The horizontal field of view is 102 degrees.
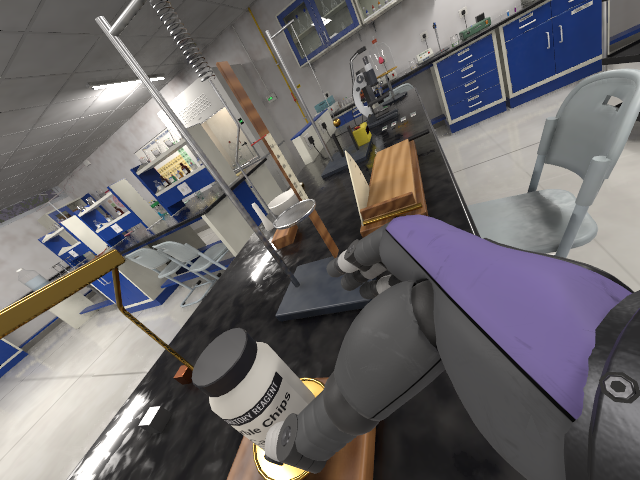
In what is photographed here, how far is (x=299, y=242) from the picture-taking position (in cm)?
77.1

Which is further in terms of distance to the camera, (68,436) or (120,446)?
(68,436)

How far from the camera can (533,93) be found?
289.1 centimetres

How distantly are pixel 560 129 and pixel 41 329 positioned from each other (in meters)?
8.18

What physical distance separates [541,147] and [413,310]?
1.28 meters

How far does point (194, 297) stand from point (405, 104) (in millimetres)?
3061

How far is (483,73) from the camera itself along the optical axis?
2.87m

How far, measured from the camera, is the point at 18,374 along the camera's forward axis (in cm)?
430.8

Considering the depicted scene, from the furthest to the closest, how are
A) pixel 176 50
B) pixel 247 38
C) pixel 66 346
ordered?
pixel 66 346 > pixel 247 38 > pixel 176 50

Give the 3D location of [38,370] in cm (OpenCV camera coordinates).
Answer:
(-428.6, 198.7, 396.1)

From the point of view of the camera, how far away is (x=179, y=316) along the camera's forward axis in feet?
9.84

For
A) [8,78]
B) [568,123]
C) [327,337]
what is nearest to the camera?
[327,337]

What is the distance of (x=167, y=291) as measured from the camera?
3.66 meters

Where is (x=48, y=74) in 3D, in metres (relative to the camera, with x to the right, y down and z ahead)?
(-2.498, -1.522, 2.393)

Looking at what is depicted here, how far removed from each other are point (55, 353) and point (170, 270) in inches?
129.32

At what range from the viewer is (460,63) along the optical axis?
9.383ft

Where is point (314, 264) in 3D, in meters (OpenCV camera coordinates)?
(-0.012, 0.055, 0.588)

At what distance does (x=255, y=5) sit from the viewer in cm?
344.8

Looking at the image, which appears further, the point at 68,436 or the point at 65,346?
the point at 65,346

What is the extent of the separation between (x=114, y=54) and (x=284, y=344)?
3703mm

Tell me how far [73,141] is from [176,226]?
3.61 meters

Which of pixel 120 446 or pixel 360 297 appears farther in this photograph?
pixel 120 446

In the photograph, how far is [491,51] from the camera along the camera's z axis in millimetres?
2745
